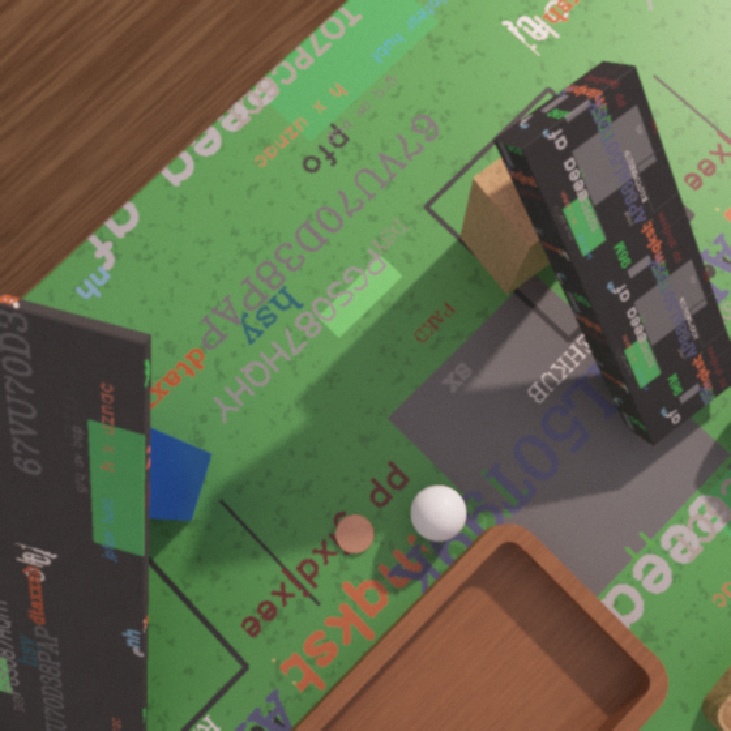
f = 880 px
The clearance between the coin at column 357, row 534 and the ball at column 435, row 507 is 0.8 in.
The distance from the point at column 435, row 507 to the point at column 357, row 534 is 1.8 in.
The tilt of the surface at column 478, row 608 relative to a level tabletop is 0°.
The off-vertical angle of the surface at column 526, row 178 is 1°.
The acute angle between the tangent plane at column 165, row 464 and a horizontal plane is 90°.
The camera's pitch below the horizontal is 79°.
